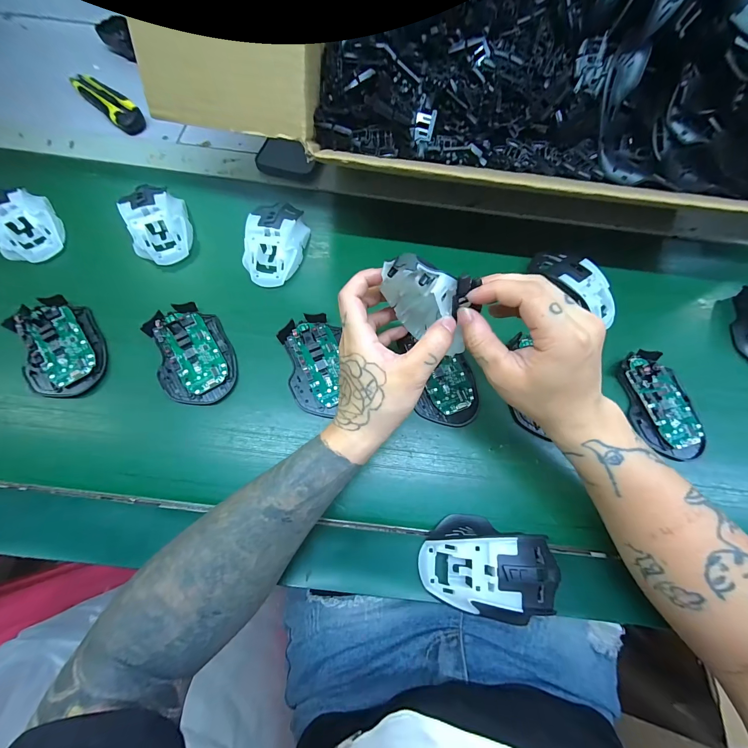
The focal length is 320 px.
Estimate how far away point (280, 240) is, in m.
0.36
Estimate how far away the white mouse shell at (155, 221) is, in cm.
37.4
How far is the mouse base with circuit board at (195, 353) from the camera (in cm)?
33.4
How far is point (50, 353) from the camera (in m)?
0.32
